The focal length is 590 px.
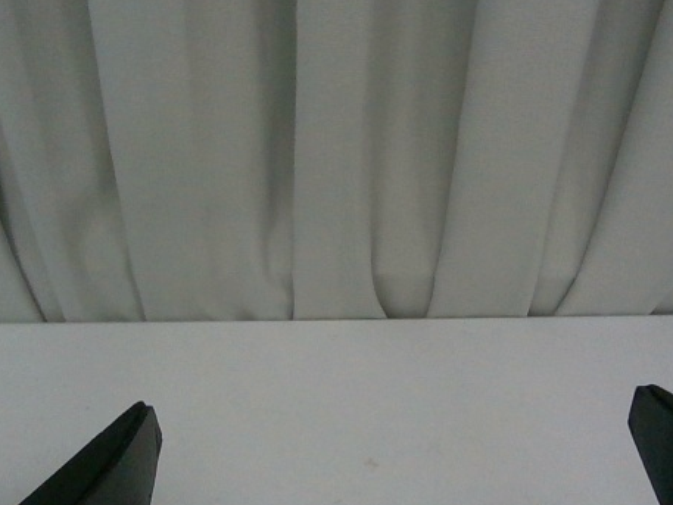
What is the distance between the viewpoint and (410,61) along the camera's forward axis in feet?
1.421

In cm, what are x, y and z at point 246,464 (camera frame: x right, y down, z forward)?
(-6.6, 15.6, 42.4)

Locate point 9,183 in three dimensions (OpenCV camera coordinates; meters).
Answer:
(-0.274, -0.058, 0.484)

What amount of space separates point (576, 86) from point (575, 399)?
0.822 ft

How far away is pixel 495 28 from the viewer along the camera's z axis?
40.3 centimetres

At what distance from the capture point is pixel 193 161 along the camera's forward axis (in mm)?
456

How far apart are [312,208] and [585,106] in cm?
22.6

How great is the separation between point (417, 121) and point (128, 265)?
11.26 inches

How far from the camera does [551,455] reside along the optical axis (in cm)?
43.4

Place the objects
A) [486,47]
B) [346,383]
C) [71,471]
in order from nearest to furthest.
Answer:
[71,471] < [486,47] < [346,383]

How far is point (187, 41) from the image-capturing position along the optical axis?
15.97 inches

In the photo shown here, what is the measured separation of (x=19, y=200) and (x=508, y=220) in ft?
1.358

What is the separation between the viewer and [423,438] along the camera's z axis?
448 millimetres

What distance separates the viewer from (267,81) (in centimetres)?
43.7

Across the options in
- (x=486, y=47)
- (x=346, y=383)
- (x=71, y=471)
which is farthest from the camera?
(x=346, y=383)

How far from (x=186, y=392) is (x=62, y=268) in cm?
16.3

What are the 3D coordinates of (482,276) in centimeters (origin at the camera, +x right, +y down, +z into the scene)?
(13.3, 2.2, 53.8)

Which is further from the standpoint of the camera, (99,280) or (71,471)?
(99,280)

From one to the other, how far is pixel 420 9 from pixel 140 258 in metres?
0.308

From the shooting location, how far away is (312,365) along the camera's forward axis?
52.2 centimetres

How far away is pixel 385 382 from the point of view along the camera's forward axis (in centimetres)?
50.5

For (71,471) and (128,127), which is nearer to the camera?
(71,471)

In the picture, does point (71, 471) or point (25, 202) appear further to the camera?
point (25, 202)
